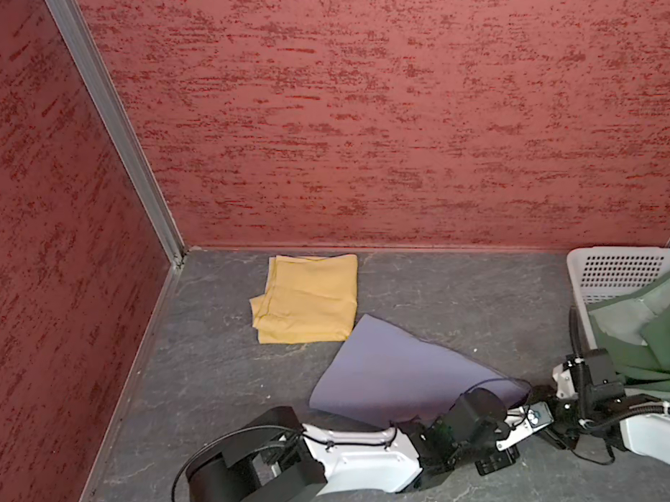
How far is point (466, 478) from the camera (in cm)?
89.6
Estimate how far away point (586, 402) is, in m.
0.742
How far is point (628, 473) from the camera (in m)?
0.909
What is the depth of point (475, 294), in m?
1.172
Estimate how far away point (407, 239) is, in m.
1.270
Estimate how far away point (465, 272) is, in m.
1.220
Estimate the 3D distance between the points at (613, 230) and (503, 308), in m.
0.349
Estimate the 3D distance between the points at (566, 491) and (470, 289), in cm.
47.6
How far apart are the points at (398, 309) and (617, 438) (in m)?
0.570
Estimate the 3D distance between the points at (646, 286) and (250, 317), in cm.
87.0
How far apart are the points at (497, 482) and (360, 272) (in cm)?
55.2
